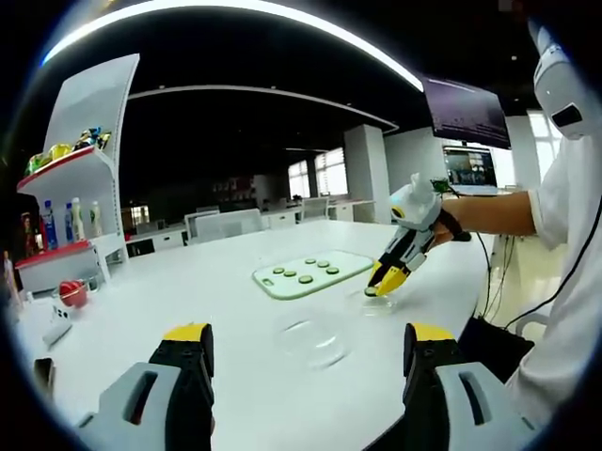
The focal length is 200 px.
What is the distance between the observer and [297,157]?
5.133m

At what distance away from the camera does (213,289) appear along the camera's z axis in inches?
16.38

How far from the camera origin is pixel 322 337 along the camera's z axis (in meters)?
0.240

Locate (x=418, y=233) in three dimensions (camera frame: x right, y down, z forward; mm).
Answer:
(179, 7, 285)

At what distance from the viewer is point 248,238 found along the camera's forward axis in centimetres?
107.4

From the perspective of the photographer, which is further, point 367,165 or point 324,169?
point 324,169

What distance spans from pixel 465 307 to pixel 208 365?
342mm

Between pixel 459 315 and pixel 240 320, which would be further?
pixel 240 320

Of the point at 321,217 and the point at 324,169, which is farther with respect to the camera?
the point at 324,169

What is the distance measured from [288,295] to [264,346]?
0.464 ft

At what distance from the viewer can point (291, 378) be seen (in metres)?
0.171

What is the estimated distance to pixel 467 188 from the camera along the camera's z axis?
74.7 cm

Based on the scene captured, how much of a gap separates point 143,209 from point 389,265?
4.431m

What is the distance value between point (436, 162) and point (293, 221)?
3724 mm

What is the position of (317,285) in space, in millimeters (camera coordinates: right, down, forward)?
(22, 114, 395)

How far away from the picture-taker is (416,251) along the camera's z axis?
266mm

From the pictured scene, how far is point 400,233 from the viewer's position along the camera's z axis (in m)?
0.334

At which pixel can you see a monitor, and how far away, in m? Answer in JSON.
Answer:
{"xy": [469, 168], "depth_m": 0.732}
